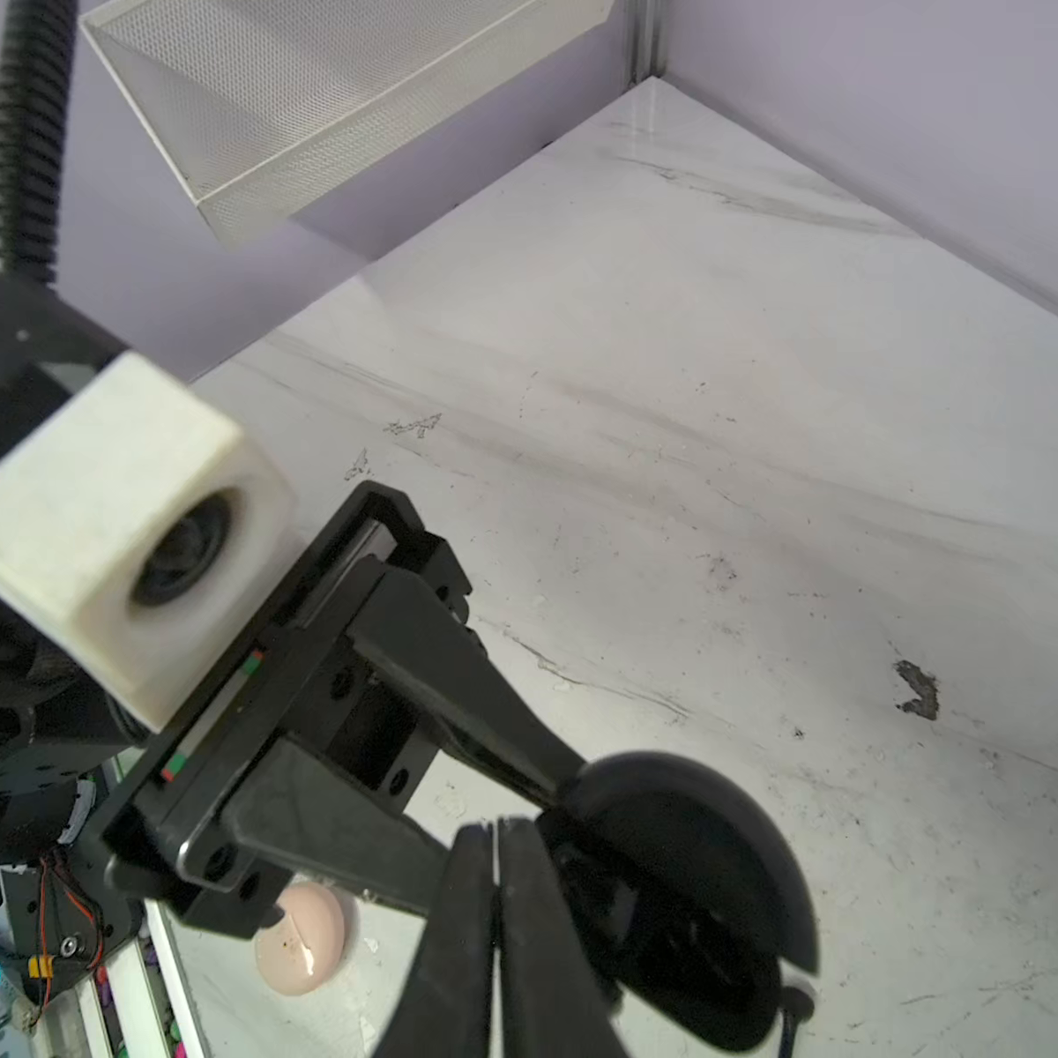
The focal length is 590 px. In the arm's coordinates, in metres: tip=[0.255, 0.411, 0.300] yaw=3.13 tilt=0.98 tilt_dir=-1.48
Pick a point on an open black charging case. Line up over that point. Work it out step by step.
Open black charging case: at (696, 880)
Going straight down, the gripper lands at: (491, 855)
Error right in the image ≈ 0.033 m
Error up in the image ≈ -0.003 m
Image right, in the arm's axes = (cos(yaw), sin(yaw)) = (cos(3.13), sin(3.13)) = (-1.000, 0.012)
Image up, in the arm's axes = (-sin(yaw), cos(yaw)) = (-0.012, -1.000)
Move = error right * image right + error up * image up = 0.033 * (-1.000, 0.012) + (-0.003) * (-0.012, -1.000) = (-0.033, 0.003) m
Target = tip + move = (0.255, 0.411) + (-0.033, 0.003) = (0.222, 0.414) m
Distance to move = sqrt((-0.033)^2 + 0.003^2) = 0.033 m
Already lined up (within 0.02 m)? 0.033 >= 0.02, so no
